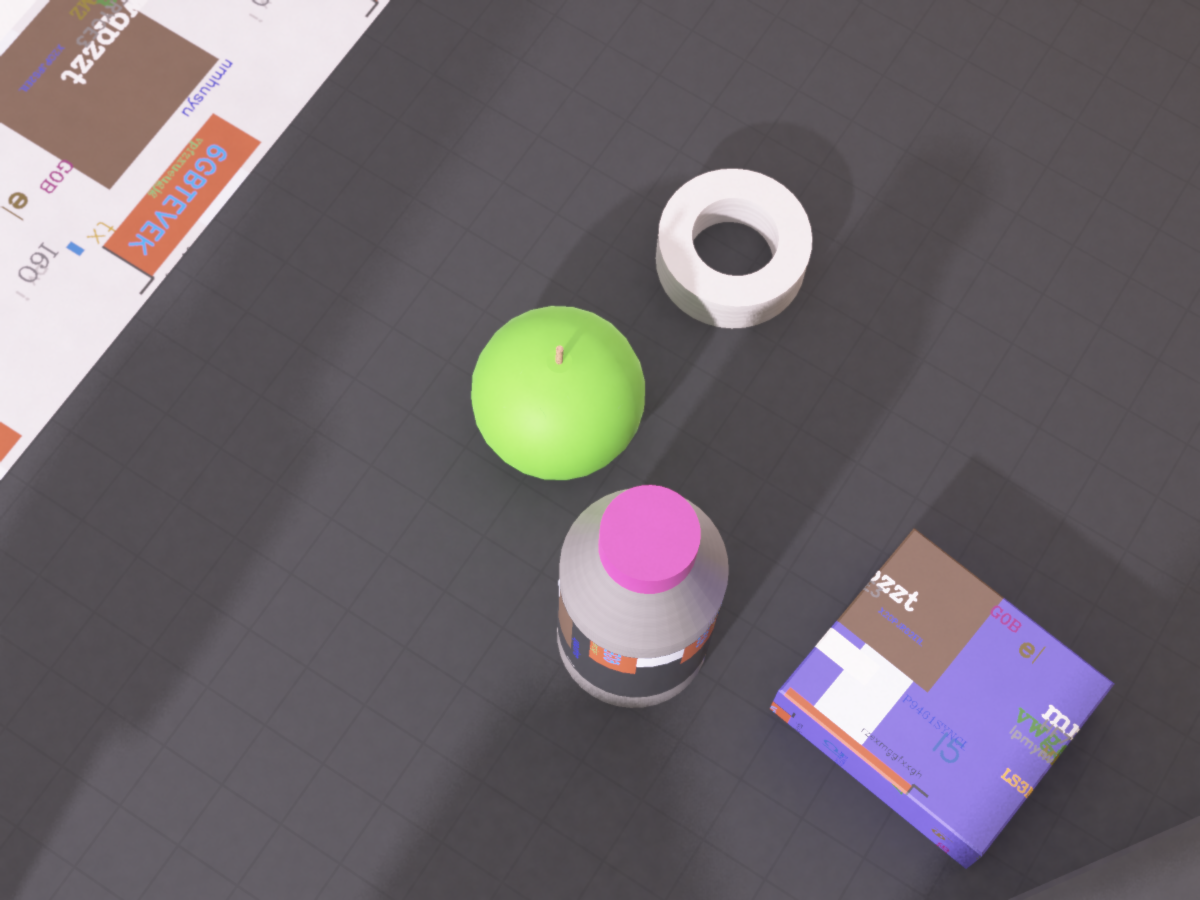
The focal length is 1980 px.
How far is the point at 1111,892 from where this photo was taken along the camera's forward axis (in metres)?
0.651

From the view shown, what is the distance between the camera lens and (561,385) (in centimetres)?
66.1

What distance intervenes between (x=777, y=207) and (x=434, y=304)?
5.18 inches

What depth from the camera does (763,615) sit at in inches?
27.22

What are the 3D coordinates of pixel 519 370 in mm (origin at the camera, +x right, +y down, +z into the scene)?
(-27, -27, 664)

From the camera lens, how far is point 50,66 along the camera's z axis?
4.962ft

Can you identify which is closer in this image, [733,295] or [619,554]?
[619,554]

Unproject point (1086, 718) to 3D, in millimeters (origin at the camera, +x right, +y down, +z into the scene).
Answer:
(161, 89, 655)

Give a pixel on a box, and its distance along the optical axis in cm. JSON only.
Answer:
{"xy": [941, 698], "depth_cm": 65.5}

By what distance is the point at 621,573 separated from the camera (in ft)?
1.907

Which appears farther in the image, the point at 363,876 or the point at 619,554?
the point at 363,876

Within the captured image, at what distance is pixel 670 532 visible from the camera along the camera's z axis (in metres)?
0.585

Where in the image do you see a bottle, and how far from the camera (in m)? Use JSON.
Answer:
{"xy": [639, 595], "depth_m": 0.594}

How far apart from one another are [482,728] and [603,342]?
0.452ft

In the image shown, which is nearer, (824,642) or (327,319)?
(824,642)

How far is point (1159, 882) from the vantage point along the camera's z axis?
0.652 metres

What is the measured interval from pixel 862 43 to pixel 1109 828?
315 mm

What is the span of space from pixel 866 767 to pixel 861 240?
206mm

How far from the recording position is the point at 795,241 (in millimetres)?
723
